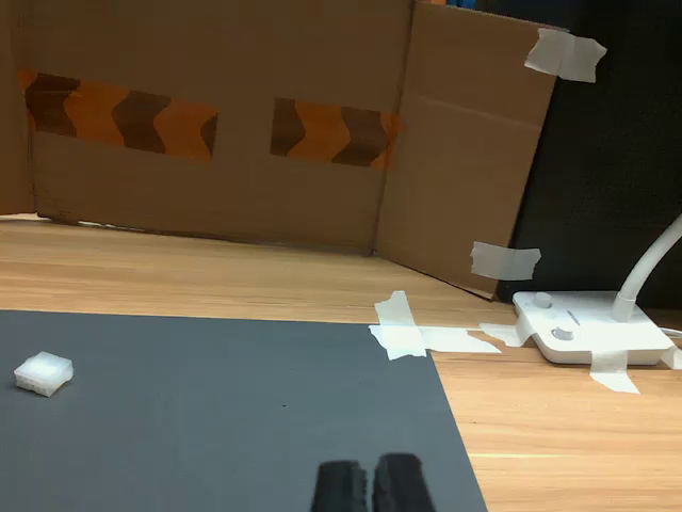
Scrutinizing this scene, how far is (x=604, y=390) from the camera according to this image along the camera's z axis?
1.566 feet

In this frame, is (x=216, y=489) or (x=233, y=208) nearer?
(x=216, y=489)

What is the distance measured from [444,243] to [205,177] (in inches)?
9.08

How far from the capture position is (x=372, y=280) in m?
0.587

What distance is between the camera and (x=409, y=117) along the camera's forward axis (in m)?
0.565

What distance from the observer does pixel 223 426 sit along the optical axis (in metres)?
0.399

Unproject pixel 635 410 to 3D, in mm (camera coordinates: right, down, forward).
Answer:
(208, 109, 462)

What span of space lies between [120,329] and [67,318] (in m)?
0.042

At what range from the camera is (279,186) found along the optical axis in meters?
0.608

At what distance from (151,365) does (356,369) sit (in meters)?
0.142

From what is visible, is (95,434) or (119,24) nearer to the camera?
(95,434)

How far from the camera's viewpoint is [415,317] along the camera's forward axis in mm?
537

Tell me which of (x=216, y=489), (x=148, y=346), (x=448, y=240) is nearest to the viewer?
(x=216, y=489)

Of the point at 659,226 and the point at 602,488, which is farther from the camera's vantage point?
the point at 659,226

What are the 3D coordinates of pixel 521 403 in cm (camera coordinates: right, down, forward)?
(12.6, 10.3, 45.4)

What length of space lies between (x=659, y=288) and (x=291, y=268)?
0.329 m

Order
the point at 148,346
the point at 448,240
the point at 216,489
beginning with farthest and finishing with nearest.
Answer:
the point at 448,240
the point at 148,346
the point at 216,489

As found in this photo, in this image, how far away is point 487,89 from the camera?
1.685 feet

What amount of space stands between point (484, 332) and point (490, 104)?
18.3cm

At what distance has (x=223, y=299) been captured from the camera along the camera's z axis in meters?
0.531

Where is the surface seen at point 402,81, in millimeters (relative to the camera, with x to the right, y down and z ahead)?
(53, -150, 560)

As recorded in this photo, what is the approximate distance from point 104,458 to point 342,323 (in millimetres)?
209

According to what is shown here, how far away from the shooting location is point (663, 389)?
487 millimetres
